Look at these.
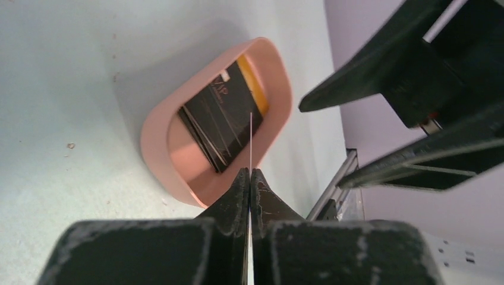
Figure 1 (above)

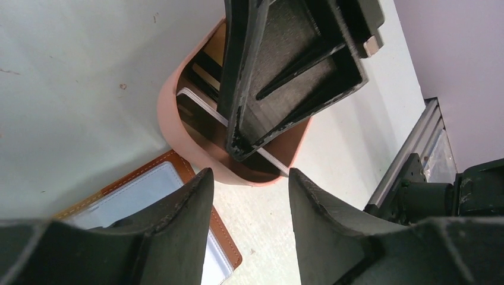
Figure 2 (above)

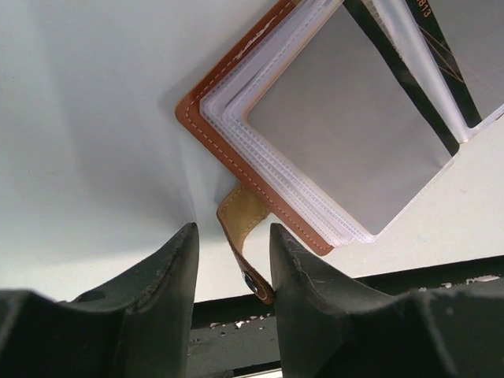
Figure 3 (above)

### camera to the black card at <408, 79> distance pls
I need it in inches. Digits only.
5.1

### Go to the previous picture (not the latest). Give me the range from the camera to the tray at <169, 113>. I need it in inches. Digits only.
5.9

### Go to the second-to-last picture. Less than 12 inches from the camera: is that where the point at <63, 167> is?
yes

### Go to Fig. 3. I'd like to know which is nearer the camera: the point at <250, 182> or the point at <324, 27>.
point at <324, 27>

